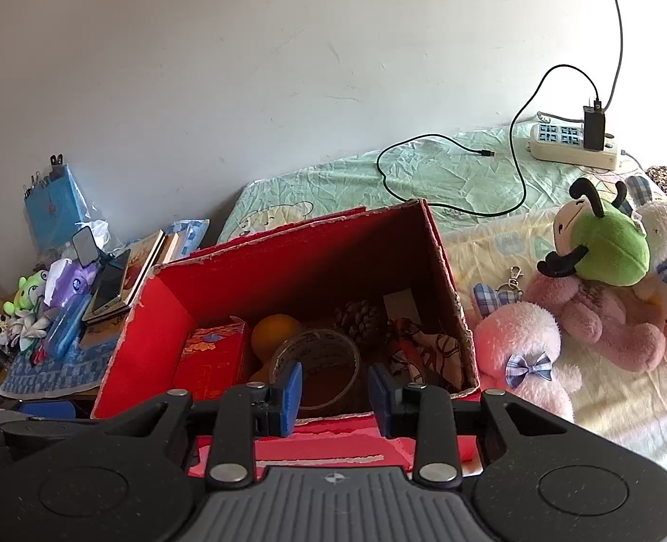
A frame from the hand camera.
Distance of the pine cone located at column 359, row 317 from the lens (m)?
0.33 m.

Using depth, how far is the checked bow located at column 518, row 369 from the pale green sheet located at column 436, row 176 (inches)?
16 in.

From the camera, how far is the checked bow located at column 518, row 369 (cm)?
24 cm.

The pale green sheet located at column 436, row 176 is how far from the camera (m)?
0.57 m.

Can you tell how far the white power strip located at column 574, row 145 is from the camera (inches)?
19 in.

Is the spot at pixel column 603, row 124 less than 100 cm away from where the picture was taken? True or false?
True.

